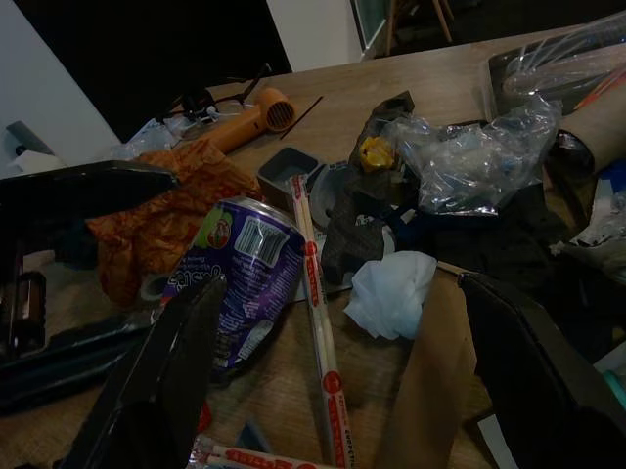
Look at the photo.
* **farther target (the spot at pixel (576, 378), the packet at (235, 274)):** the packet at (235, 274)
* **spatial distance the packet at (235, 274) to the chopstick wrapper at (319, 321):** 54 millimeters
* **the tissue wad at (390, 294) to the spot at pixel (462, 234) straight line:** 56 millimeters
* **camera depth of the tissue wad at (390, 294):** 190 millimeters
